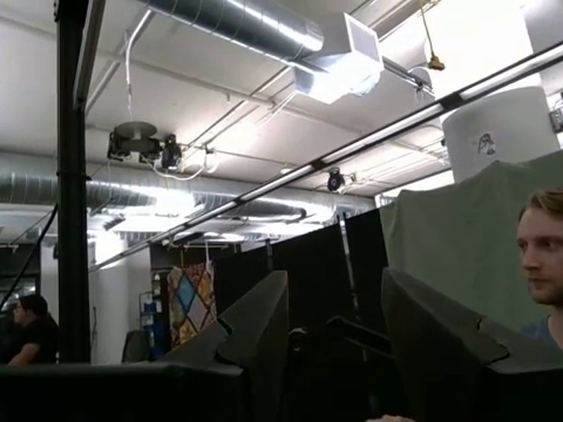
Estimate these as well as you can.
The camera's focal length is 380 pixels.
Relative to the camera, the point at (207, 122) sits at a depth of 3.83 m.
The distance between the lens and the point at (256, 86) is 3.40 m.
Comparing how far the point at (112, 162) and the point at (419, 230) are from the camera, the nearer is the point at (419, 230).
